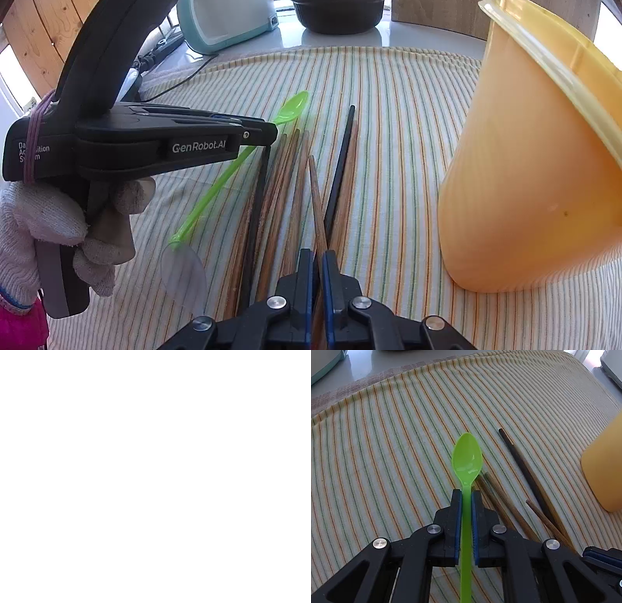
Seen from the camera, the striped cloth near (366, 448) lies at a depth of one hundred forty-one millimetres.
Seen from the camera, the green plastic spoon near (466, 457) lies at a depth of one hundred thirty-eight millimetres.
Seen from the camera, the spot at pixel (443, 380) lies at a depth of one hundred ninety millimetres.
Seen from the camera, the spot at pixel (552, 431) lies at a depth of one hundred eighty-seven millimetres.
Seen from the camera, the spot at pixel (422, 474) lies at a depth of one hundred forty-three millimetres.
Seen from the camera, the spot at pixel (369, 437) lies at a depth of one hundred forty-six millimetres.
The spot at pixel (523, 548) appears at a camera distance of sixty-nine millimetres.
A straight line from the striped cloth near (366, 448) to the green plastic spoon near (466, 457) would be ninety-four millimetres long.
